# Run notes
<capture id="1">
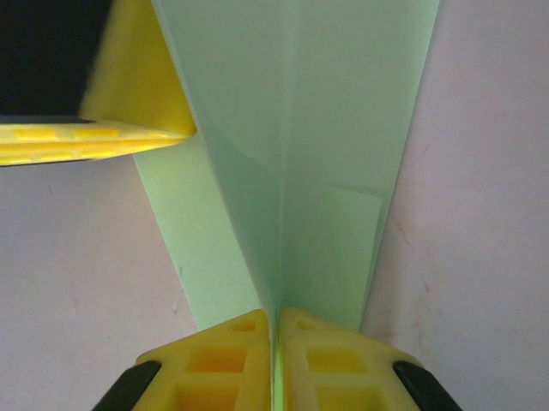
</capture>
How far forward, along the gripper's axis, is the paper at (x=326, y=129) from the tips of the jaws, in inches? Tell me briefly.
1.3 inches forward.

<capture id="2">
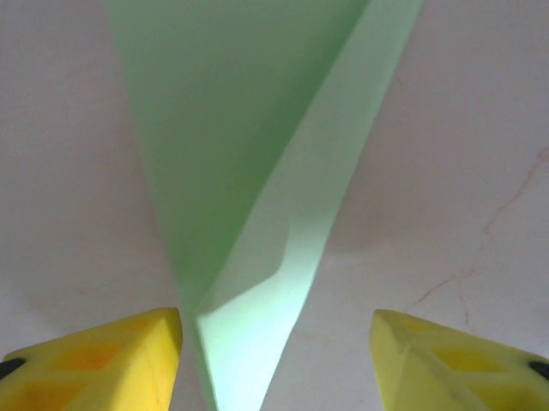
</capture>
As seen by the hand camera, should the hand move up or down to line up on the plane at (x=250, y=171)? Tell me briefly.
Up.

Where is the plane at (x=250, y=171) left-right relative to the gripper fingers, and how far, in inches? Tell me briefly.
Looks like 0.3 inches to the left.

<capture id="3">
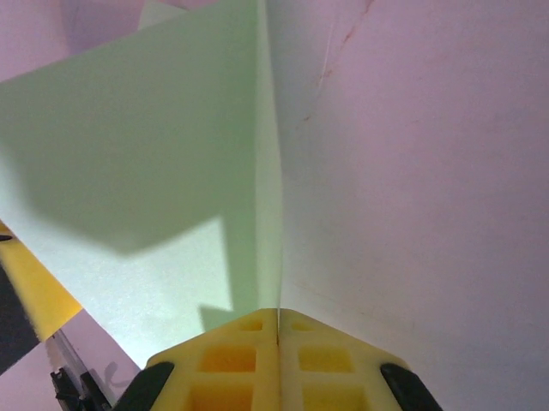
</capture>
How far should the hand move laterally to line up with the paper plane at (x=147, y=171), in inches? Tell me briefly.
That's 1.6 inches to the left.

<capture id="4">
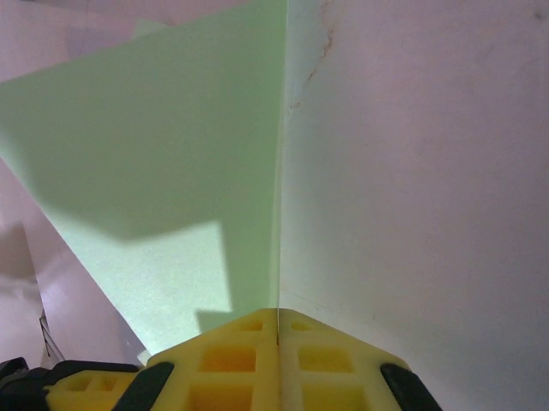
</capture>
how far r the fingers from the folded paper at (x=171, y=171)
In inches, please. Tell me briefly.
The gap is 2.9 inches.

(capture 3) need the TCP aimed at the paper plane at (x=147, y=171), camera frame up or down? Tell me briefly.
Go up.

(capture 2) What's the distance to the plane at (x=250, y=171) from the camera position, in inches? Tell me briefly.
4.1 inches from the camera.

